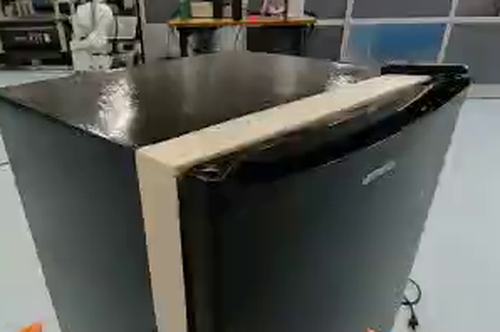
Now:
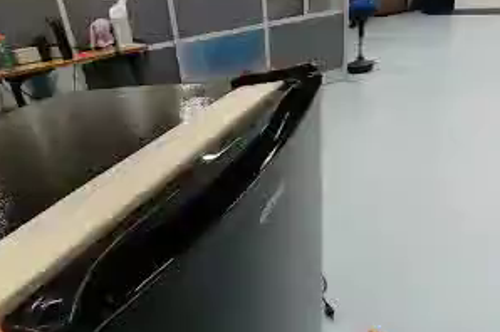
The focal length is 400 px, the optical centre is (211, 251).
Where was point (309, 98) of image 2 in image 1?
[449, 96]
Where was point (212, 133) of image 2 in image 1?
[344, 105]
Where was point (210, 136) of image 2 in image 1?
[341, 108]
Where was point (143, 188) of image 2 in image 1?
[284, 127]
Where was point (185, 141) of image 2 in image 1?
[318, 107]
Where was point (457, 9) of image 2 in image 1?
out of view
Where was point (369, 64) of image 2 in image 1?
out of view
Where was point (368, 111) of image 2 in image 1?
out of view
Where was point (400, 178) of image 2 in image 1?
out of view
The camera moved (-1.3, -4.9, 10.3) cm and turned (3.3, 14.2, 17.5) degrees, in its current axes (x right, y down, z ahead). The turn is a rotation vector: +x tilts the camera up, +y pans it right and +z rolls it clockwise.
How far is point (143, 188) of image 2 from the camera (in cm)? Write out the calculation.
Match in image 1: (284, 127)
Lens distortion: small
Corrected for the turn = (284, 127) rotated by (-3.3, -14.2, -17.5) degrees = (149, 151)
Shift in y = 151 − 188 = -37 px
Pixels from centre = 151 − 251 = -100 px
Depth = (focal length × move down − pixels from centre × move ahead) ÷ shift = (400 × (-4.9) − (-100) × 10.3) ÷ (-37) = (-1960 − (-1030)) ÷ (-37) = -930 ÷ (-37) = 25.1 cm
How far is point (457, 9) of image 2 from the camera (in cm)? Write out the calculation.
Match in image 1: out of view, so can't triangulate
Depth ≈ 703.0 cm
